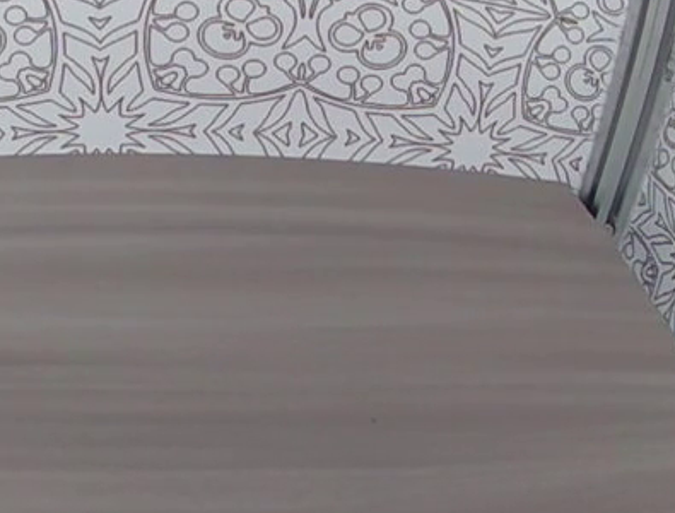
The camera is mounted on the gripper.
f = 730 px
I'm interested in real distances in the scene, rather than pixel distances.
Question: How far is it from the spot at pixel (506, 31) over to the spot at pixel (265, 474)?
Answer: 33.6cm.

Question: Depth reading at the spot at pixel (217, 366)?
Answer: 27.6cm.

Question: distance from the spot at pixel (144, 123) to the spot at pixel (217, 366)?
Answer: 22.0cm.

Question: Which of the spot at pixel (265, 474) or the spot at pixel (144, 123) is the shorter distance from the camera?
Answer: The spot at pixel (265, 474).

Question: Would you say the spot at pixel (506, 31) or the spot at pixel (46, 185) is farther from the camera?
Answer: The spot at pixel (506, 31).

